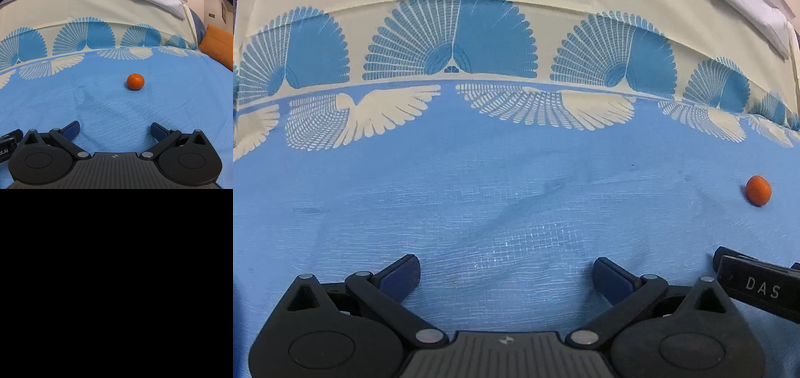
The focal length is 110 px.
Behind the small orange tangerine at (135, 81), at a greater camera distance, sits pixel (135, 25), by 0.240 m.
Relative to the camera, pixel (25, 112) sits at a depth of 0.153 m.
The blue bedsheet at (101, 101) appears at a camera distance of 0.186 m.
